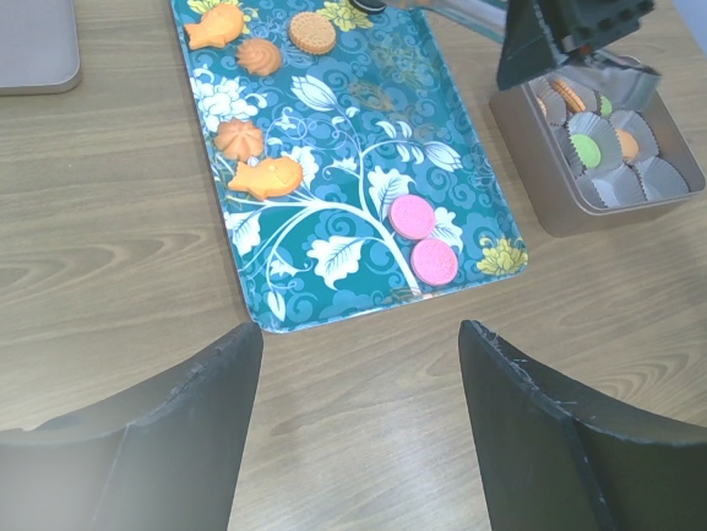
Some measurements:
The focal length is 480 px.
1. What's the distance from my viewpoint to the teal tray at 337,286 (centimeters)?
Somewhere near 39.4 cm.
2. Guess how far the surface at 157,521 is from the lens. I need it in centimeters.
Approximately 7.5 cm.
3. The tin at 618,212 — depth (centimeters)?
The camera is 45.2 cm from the tin at 618,212.
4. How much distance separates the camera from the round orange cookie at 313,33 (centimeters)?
47.3 cm, roughly.
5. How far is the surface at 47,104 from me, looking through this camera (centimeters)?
About 38.7 cm from the camera.
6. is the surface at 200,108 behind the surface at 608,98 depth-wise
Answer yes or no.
Yes
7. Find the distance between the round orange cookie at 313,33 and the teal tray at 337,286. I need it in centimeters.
Just about 25.8 cm.
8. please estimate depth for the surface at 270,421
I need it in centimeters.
34.6 cm.
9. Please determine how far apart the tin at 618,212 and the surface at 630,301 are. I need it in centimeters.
My estimate is 9.8 cm.
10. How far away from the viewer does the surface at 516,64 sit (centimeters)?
Looks like 34.3 cm.
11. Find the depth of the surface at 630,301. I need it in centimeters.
Estimated at 48.4 cm.
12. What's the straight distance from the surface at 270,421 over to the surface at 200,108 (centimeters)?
~26.2 cm
